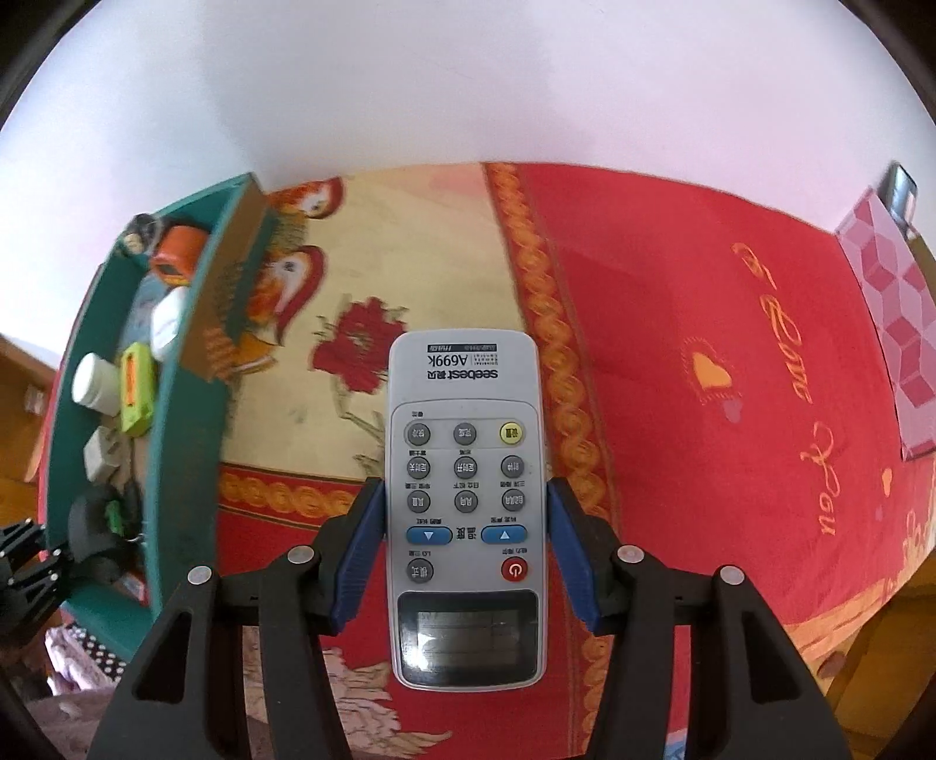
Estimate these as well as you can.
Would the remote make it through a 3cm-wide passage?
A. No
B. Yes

A.

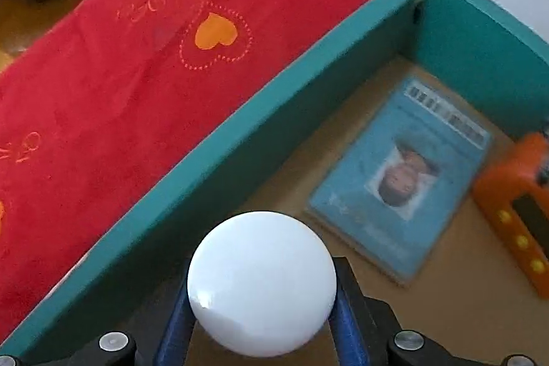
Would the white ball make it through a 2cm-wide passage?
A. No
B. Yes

A.

